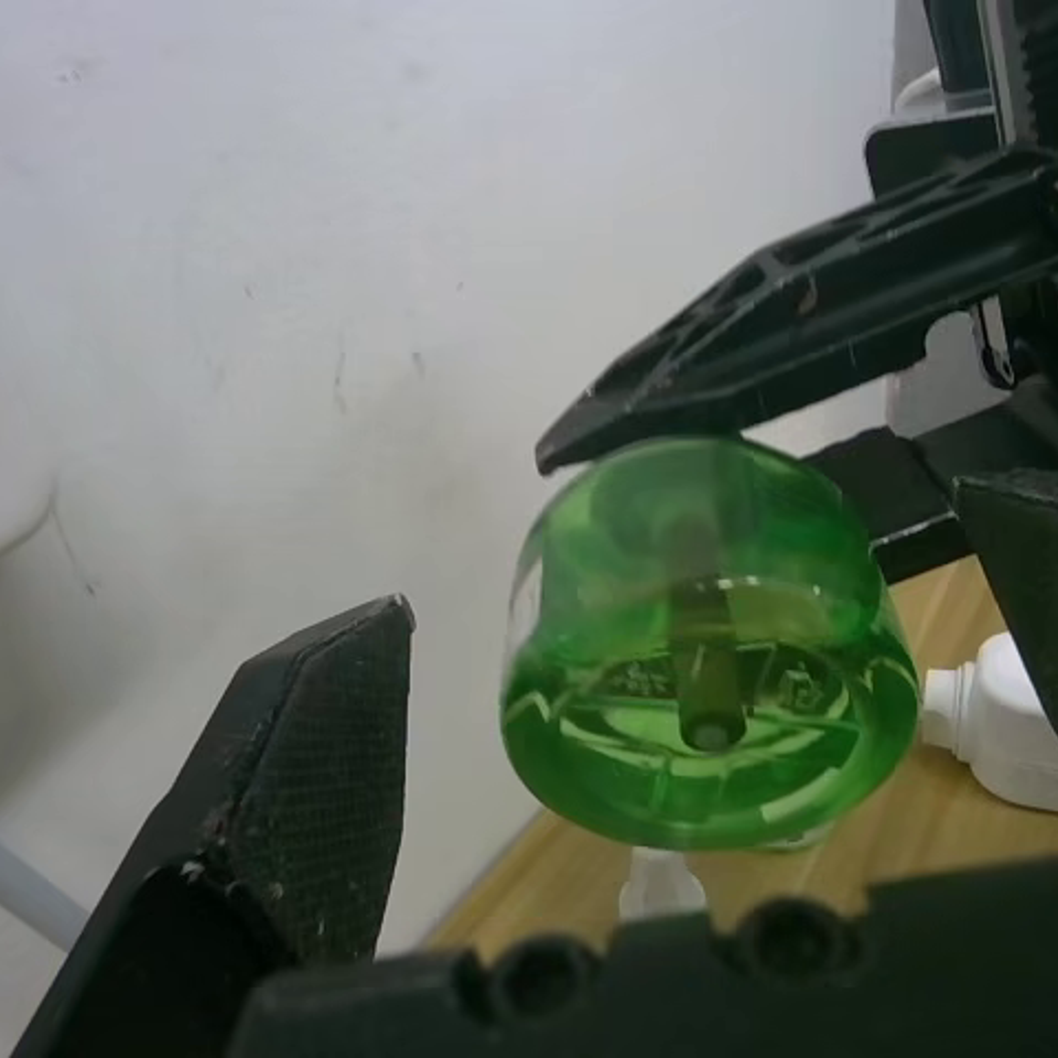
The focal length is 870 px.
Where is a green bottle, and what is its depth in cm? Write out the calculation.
Pixel: (713, 677)
Edge pixels: (708, 439), (708, 847)
Span in pixels = 847 - 439 = 408 px
Physical span ≈ 5.3 cm
Distance from the camera = focal length * physical span / span in pixels = 870 * 5.3 / 408 = 11.3 cm
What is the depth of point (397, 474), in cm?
32.8
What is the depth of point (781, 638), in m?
0.101
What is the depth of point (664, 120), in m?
0.409
